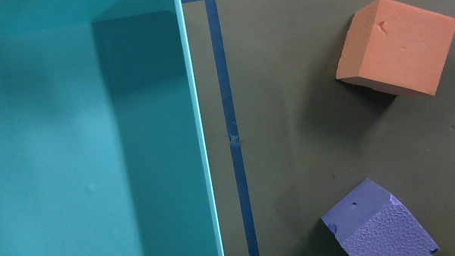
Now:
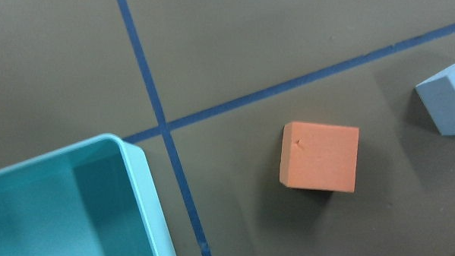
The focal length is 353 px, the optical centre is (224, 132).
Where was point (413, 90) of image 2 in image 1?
out of view
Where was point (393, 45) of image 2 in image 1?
out of view
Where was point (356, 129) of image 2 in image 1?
[454, 20]
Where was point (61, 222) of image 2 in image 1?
[72, 86]
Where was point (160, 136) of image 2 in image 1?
[203, 2]
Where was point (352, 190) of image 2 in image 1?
[432, 93]
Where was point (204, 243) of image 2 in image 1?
[235, 137]
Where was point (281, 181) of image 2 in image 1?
[339, 77]
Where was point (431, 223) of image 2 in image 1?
out of view
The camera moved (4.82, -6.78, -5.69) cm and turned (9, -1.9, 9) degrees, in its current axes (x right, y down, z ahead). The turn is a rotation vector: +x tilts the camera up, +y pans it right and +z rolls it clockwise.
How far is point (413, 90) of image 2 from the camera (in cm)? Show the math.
Match in image 1: out of view, so can't triangulate
Depth ≈ 39.0 cm
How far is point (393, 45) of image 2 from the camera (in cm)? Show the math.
Match in image 1: out of view, so can't triangulate
Depth ≈ 39.2 cm
